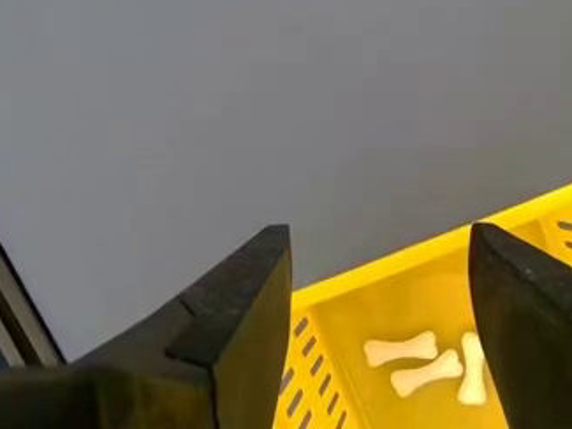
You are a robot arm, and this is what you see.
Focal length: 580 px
**Which side of the image, left or right, is farther from the white bone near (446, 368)?**
left

**In a per-half count of items, which half's total, right or left, does the white bone add to?**
right

